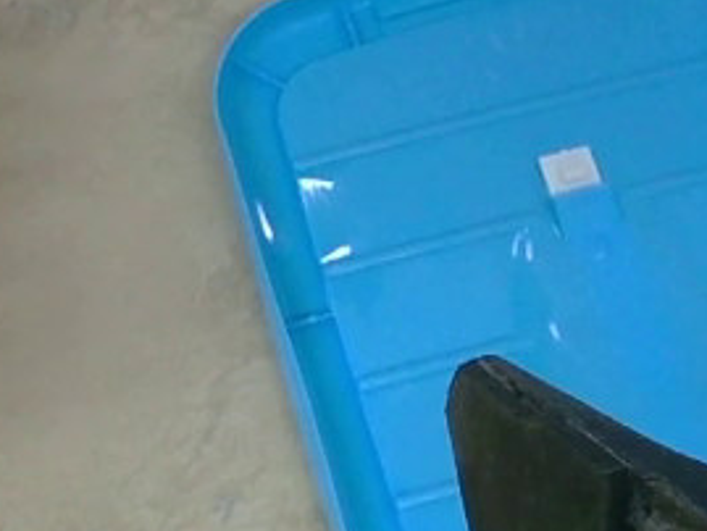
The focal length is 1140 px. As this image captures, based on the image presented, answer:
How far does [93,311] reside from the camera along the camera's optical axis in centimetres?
40.0

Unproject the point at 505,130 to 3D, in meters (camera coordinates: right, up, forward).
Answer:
(0.054, 0.050, 0.438)

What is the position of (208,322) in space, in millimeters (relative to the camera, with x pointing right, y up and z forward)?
(-53, -20, 405)

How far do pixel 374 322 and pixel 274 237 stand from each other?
46mm

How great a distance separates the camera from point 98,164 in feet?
1.367

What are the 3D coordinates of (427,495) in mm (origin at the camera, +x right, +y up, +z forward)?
(23, -77, 394)

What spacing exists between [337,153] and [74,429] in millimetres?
139

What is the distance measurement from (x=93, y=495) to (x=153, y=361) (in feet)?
0.169

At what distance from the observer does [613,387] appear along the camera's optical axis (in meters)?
0.415

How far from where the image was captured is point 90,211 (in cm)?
41.1

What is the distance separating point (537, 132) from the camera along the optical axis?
0.439 metres

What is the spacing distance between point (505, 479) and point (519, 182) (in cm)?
30.5

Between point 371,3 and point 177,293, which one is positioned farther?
point 371,3

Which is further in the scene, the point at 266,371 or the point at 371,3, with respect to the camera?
the point at 371,3

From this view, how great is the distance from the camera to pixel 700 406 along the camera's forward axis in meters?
0.418

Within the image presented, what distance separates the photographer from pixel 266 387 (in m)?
0.402

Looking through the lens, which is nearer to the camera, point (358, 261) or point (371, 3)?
point (358, 261)

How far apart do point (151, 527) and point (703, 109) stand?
255 mm

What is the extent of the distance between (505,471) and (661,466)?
0.027 metres

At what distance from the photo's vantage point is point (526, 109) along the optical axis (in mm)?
442

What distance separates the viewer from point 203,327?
1.328 feet
